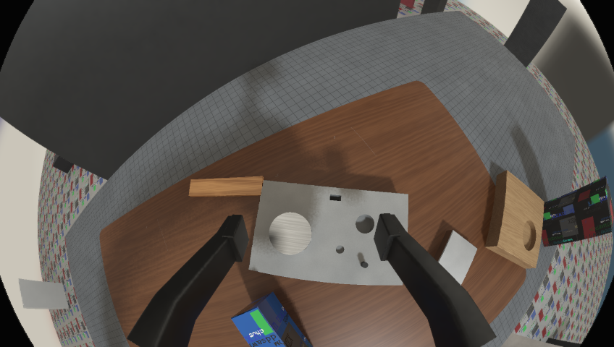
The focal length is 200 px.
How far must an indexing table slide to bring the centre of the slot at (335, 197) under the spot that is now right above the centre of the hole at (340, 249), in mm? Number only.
45

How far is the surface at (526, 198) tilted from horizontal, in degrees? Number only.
0

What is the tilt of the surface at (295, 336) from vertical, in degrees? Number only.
0

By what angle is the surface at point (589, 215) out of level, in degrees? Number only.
90

